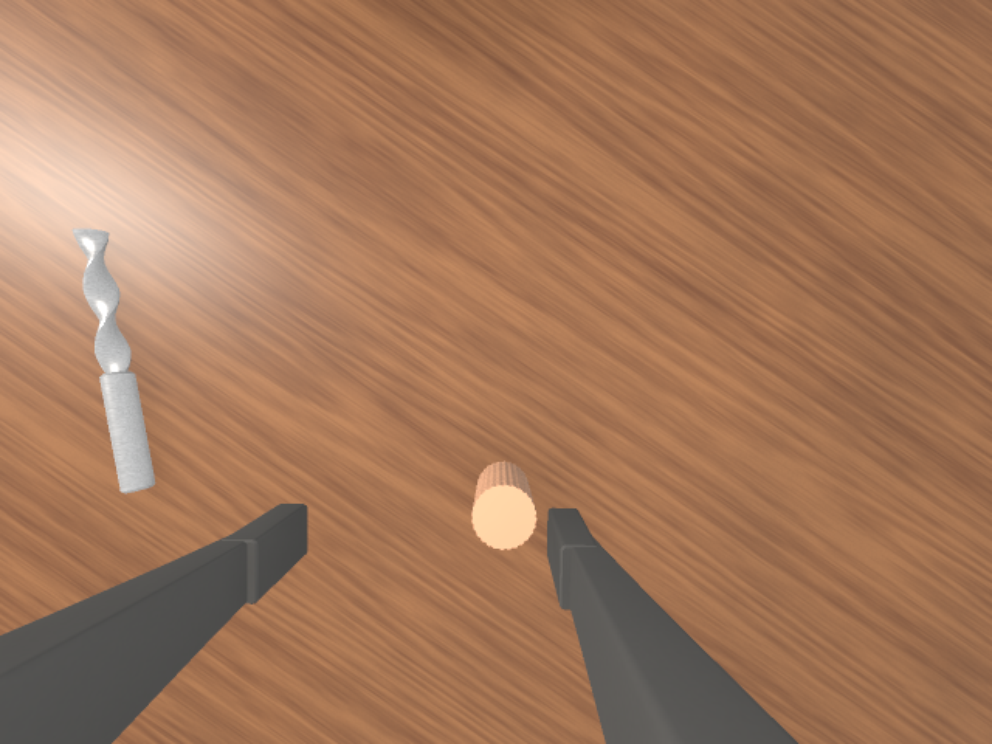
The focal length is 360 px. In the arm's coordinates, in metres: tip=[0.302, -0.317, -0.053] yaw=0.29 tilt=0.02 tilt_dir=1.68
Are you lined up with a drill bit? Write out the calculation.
Drill bit: at (115, 368)
Where the gripper would land: (435, 513)
Error right in the image ≈ -0.109 m
Error up in the image ≈ 0.050 m
Image right, in the arm's axes = (cos(yaw), sin(yaw)) = (cos(0.29), sin(0.29)) = (0.958, 0.286)
Image up, in the arm's axes = (-sin(yaw), cos(yaw)) = (-0.286, 0.958)
Move = error right × image right + error up × image up = -0.109 × (0.958, 0.286) + 0.050 × (-0.286, 0.958) = (-0.119, 0.017) m
Target = tip + move = (0.302, -0.317) + (-0.119, 0.017) = (0.183, -0.300) m
Length of the move = √((-0.119)² + 0.017²) = 0.120 m
Lined up (within 0.02 m)? 0.120 ≥ 0.02, so no
